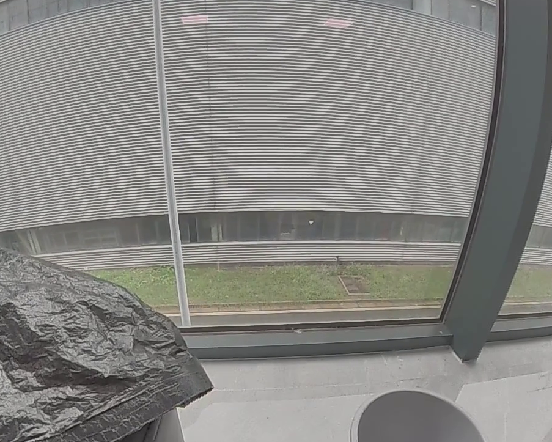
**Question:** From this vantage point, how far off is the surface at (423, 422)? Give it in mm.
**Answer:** 459 millimeters

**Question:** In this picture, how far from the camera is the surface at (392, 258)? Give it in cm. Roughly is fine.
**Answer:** 91 centimeters

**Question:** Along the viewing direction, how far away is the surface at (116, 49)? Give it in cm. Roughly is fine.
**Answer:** 65 centimeters

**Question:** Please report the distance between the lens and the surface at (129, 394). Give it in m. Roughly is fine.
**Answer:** 0.16 meters

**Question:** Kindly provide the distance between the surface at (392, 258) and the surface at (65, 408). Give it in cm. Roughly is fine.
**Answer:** 90 centimeters

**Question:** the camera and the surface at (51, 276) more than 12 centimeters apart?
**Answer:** Yes

